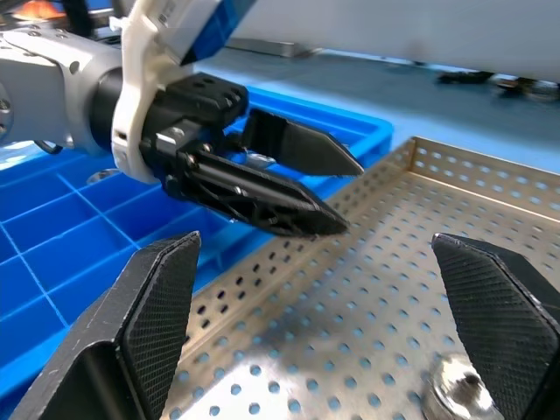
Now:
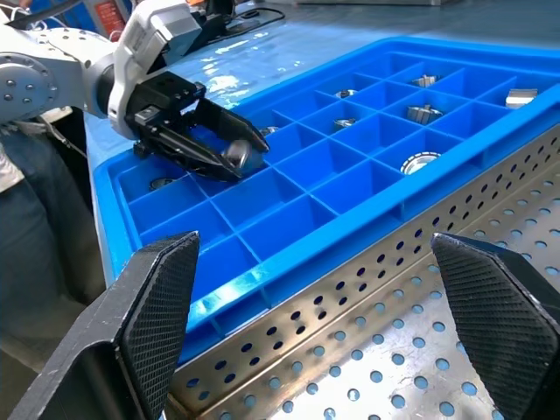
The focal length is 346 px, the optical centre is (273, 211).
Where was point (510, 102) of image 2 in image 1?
hidden
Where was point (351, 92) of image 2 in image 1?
hidden
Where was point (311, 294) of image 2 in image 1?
hidden
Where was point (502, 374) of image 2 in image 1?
on the gripper
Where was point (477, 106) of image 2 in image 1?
hidden
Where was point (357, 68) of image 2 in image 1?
hidden
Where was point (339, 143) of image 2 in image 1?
hidden
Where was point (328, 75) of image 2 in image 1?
hidden
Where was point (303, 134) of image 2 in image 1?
hidden
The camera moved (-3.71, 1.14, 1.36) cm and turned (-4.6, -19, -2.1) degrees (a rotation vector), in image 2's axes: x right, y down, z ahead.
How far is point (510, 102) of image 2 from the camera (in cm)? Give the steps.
Match in image 1: hidden, so can't triangulate
Estimated depth ≈ 26.9 cm
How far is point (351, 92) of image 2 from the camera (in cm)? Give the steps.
Match in image 1: hidden, so can't triangulate
Estimated depth ≈ 37.3 cm
